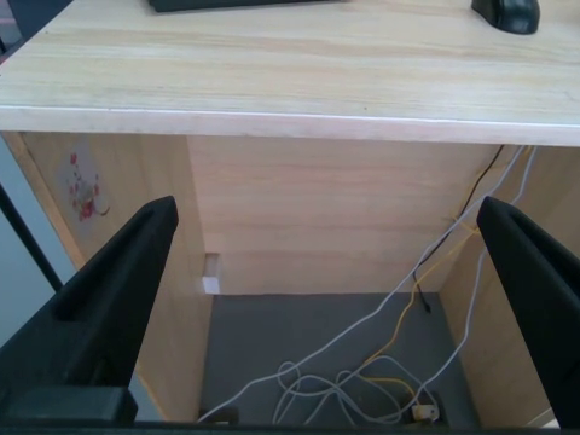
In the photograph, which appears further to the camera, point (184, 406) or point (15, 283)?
point (15, 283)

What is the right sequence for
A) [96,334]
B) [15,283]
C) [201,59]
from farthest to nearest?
[15,283]
[201,59]
[96,334]

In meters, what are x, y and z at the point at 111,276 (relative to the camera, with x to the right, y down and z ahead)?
(-0.042, 0.014, 0.098)

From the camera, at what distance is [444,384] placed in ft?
3.687

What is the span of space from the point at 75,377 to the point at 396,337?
123.1 centimetres

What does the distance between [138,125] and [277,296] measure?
1076 millimetres

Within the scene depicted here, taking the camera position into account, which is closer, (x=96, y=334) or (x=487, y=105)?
(x=96, y=334)

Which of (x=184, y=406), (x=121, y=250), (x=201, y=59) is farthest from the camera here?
(x=184, y=406)

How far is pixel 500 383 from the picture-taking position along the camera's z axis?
0.988 metres

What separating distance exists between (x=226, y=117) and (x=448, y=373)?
1.146 metres

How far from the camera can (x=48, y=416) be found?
6.5cm

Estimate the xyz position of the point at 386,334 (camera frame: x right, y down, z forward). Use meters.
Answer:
(0.289, 0.350, 1.208)

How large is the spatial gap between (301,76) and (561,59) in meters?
0.249

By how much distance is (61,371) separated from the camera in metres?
0.072

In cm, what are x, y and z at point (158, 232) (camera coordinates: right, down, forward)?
(-3.8, 0.4, 12.0)

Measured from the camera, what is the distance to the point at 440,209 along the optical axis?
1.048m

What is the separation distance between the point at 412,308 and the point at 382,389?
0.916ft

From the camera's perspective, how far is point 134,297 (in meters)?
0.101

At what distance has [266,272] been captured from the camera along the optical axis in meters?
1.210

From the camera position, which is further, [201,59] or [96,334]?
[201,59]

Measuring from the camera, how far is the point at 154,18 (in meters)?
0.368

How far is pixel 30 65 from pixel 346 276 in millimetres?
1052

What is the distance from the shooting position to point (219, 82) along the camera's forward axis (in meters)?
0.274
